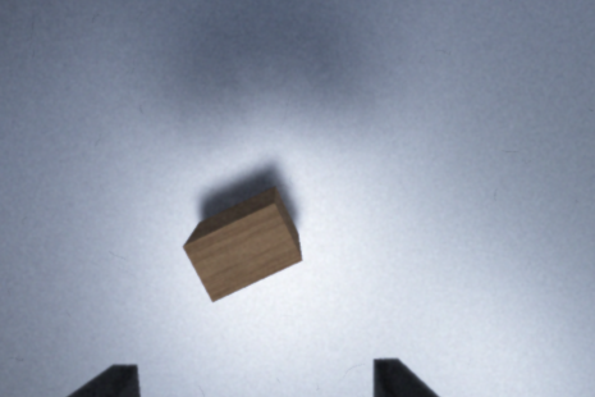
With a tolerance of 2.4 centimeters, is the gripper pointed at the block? yes
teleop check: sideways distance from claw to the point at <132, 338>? 8.2 centimeters to the left
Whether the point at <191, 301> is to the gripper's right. no
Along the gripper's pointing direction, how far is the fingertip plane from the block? approx. 10.5 centimeters
